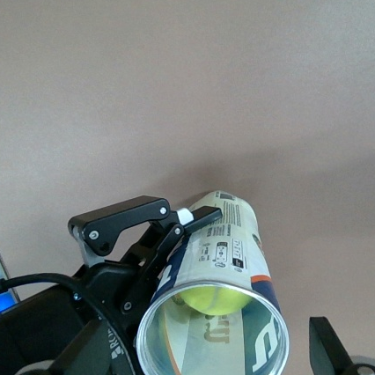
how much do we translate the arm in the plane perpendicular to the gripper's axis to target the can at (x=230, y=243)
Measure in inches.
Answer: Right: 0.4 inches, then up: 0.8 inches.
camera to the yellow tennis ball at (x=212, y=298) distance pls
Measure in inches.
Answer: Approx. 9.8 inches.
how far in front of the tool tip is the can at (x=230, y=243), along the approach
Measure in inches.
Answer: Approx. 3.2 inches.
